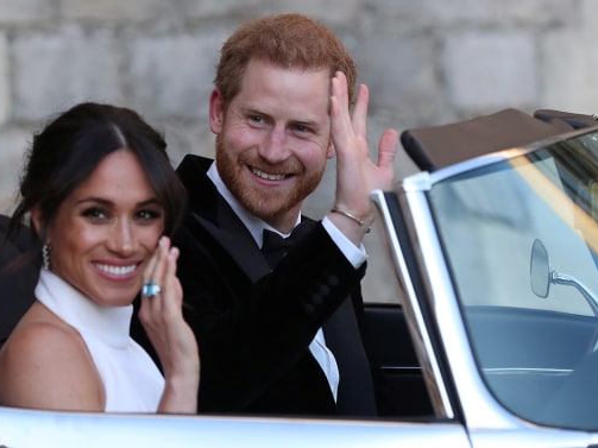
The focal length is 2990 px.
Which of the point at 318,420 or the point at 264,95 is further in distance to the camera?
the point at 264,95

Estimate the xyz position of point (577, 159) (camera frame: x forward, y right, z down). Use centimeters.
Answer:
(536, 50, -12)

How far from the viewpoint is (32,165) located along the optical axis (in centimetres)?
579

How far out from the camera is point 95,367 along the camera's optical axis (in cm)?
538

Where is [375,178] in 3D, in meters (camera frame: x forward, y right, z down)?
(5.33, 0.14, -0.08)

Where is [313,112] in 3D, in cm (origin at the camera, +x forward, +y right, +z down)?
(661, 3, -25)

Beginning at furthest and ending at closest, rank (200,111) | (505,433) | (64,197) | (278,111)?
(200,111), (278,111), (64,197), (505,433)

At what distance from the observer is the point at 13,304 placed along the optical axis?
707 centimetres

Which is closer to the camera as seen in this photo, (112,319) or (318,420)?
(318,420)

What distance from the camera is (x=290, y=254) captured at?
540cm

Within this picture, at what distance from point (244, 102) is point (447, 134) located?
1503 mm

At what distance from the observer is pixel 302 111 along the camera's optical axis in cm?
659

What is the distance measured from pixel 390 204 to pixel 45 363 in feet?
2.30

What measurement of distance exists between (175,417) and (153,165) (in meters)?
0.97

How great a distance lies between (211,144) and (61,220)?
671 centimetres

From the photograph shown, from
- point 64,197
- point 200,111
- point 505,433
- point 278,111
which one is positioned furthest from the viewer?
point 200,111

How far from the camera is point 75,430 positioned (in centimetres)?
478

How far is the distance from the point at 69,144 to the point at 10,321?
1.37m

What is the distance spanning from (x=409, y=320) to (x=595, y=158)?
0.82 m

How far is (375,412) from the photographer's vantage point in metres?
6.69

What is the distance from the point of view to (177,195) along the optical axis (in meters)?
5.69

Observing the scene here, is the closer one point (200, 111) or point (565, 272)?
point (565, 272)

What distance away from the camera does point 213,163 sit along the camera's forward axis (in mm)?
6893
